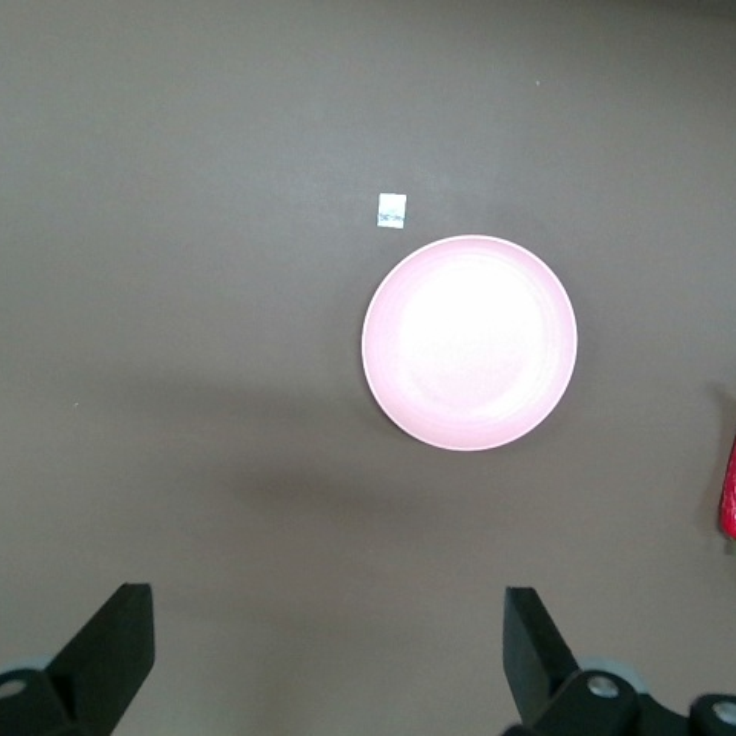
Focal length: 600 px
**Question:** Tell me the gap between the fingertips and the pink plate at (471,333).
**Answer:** 42.3 centimetres.

